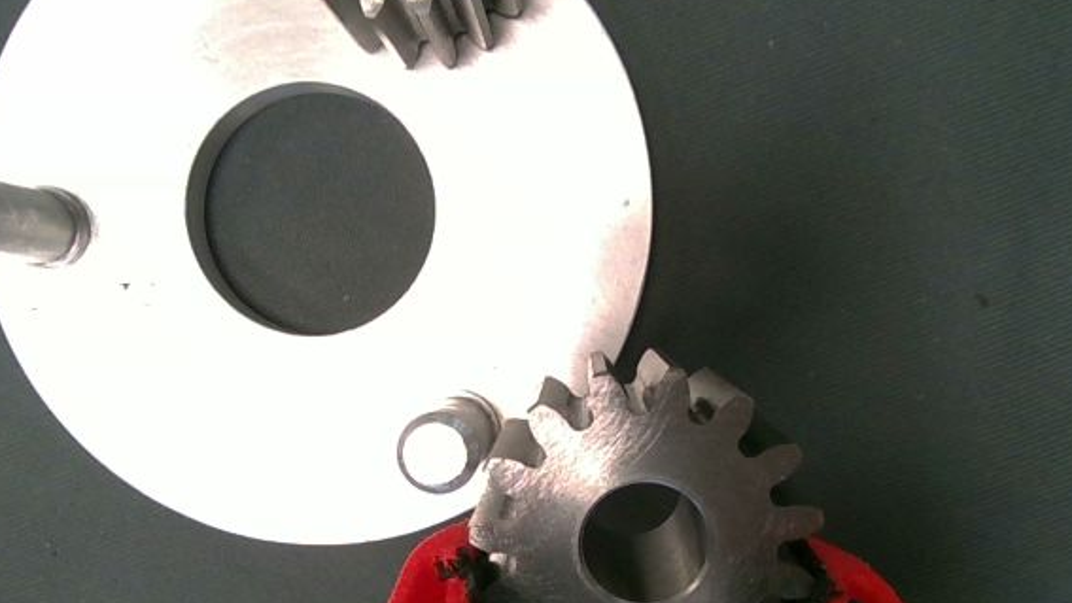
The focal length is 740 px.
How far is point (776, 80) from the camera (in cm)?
14.8
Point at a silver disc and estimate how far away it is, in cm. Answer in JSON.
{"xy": [172, 25], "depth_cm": 14.1}
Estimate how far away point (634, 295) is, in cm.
14.5
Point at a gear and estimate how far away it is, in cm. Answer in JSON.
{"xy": [649, 602], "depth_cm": 8.6}
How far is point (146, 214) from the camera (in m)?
0.144
